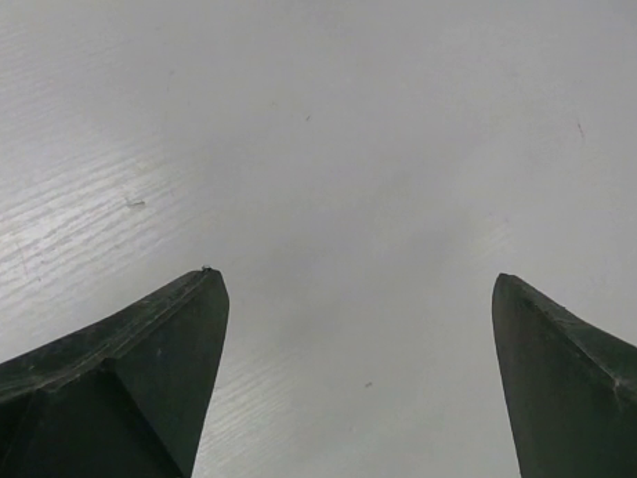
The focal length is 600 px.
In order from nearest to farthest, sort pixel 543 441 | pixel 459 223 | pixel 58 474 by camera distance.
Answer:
1. pixel 58 474
2. pixel 543 441
3. pixel 459 223

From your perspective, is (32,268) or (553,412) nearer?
(553,412)

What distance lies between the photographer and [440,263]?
1.259 feet

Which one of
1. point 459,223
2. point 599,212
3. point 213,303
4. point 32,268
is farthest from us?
point 599,212

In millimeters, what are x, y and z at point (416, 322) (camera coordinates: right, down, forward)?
(63, 53, 378)

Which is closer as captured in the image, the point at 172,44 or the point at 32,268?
the point at 32,268

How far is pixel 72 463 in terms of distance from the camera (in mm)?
80

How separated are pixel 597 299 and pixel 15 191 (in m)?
0.378

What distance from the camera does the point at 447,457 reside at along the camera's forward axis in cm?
38.2

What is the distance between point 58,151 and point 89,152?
0.014m

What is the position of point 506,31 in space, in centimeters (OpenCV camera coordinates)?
(13.2, -14.6, 40.6)

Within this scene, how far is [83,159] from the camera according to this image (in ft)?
1.060

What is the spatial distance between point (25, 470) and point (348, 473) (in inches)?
12.51

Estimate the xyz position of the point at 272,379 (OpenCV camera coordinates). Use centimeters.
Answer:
(-2.5, 8.0, 34.9)

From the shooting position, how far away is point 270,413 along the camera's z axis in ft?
1.144

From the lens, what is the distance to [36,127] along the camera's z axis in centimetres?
31.7

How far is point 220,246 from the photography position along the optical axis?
343mm

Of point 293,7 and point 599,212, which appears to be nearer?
point 293,7

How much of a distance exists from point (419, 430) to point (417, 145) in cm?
18.1

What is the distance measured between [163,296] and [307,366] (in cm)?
24.2

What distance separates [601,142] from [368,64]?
0.193 meters

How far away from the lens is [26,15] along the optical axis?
31.7cm

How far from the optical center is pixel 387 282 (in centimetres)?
37.3
